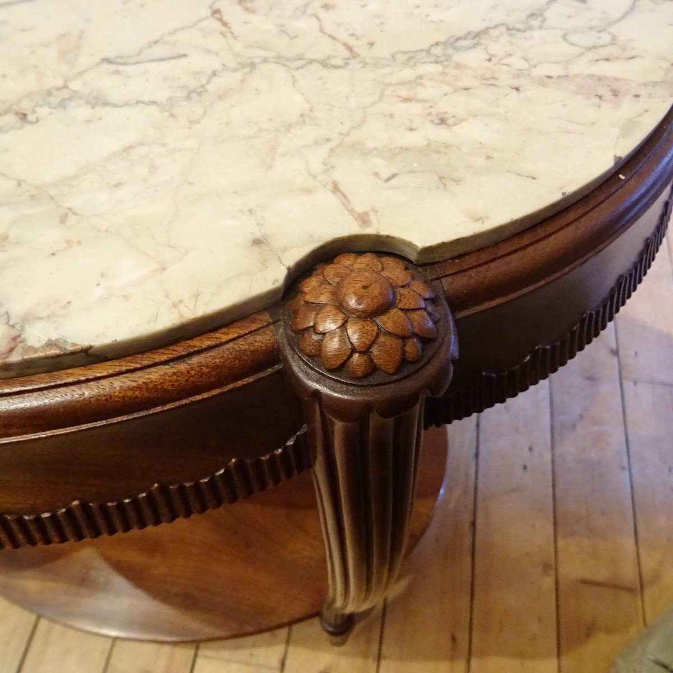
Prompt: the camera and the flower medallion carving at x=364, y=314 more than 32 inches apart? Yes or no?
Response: No.

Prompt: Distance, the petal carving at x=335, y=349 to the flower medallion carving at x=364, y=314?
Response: Approximately 2.3 centimeters.

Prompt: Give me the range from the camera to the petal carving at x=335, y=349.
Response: Approximately 49.7 centimeters.

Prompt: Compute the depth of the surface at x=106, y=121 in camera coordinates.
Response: Approximately 61.1 centimeters.

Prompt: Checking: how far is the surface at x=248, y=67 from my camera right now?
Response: Approximately 65.3 centimeters.

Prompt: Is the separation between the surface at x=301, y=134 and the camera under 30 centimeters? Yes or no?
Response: No.

